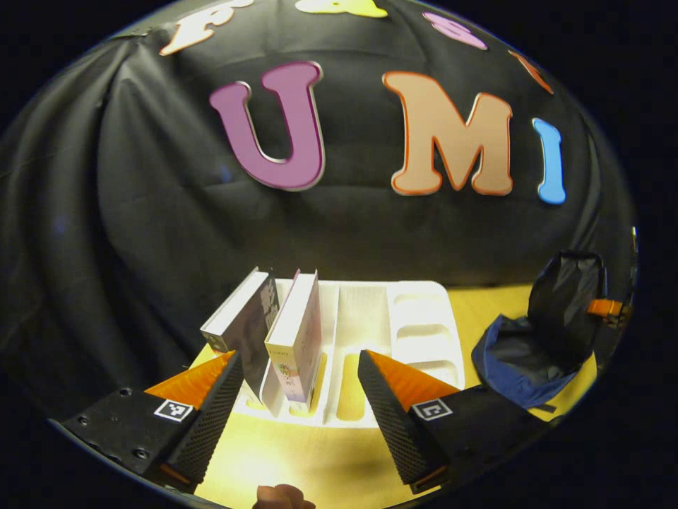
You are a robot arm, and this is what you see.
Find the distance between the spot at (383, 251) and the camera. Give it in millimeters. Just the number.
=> 542
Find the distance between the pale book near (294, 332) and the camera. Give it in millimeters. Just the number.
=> 222
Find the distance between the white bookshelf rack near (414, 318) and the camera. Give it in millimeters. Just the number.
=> 334
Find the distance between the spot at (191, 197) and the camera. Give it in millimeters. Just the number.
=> 470
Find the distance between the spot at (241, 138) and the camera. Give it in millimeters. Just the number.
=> 402
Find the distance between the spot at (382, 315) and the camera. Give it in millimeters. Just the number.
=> 397
